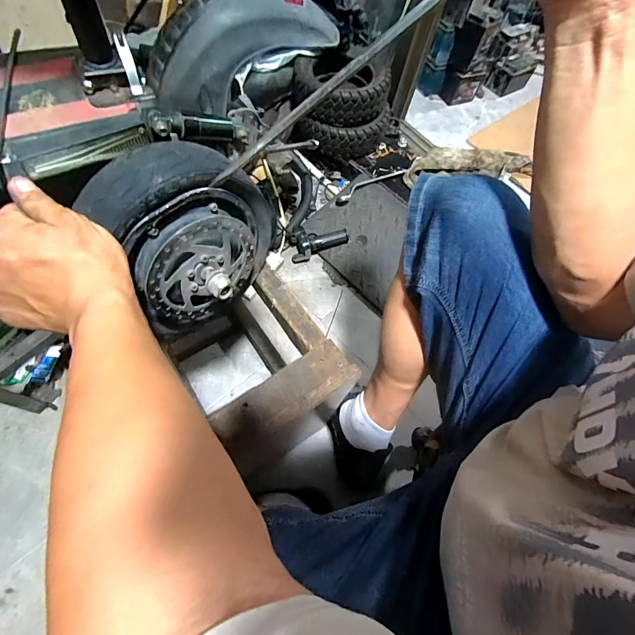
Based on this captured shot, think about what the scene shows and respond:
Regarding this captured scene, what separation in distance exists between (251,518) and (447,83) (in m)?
1.391

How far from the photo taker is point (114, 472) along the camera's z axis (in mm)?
148

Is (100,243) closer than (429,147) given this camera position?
Yes

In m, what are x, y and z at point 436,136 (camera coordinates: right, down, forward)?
(0.375, -0.568, 1.092)

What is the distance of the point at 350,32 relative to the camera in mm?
917

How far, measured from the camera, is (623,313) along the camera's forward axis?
304 millimetres

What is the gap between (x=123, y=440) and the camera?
0.161m

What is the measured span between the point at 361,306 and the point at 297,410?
505mm

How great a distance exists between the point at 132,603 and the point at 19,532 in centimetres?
70.1

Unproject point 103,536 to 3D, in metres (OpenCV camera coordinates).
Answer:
(-0.078, 0.080, 0.126)

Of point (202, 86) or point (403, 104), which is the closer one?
point (202, 86)

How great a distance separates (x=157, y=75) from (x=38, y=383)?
0.613 m

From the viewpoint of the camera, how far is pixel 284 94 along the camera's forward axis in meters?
0.976

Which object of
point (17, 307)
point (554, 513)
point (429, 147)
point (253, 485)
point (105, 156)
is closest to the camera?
point (554, 513)

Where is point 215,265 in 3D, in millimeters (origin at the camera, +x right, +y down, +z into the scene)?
(-116, -60, 394)

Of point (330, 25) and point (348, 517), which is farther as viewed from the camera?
point (330, 25)

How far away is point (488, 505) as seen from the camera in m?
0.226

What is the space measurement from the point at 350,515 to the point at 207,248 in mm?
294

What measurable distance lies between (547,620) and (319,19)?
642 mm

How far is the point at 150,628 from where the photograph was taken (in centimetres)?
10.5

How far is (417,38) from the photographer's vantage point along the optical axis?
1.010m

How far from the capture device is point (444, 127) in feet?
3.680

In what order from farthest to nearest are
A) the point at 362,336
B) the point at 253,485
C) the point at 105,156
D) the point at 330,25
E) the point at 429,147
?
the point at 429,147
the point at 362,336
the point at 253,485
the point at 330,25
the point at 105,156
